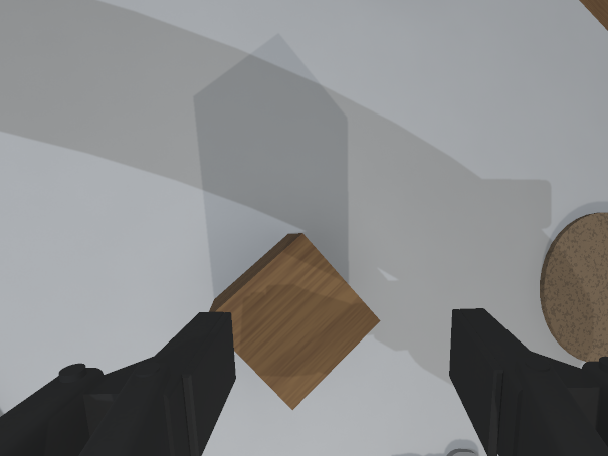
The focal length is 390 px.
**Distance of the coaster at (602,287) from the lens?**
Relative to the camera, the coaster at (602,287) sits at a depth of 24 cm.

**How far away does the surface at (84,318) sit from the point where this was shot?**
In camera coordinates, the surface at (84,318) has a depth of 19 cm.

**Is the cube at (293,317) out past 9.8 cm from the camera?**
yes

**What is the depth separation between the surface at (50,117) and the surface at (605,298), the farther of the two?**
From the viewpoint, the surface at (605,298) is farther than the surface at (50,117) by approximately 4 cm.

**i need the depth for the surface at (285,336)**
The surface at (285,336) has a depth from the camera of 16 cm.

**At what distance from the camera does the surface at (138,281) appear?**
From the lens, the surface at (138,281) is about 20 cm away.

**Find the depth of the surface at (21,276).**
The surface at (21,276) sits 19 cm from the camera.

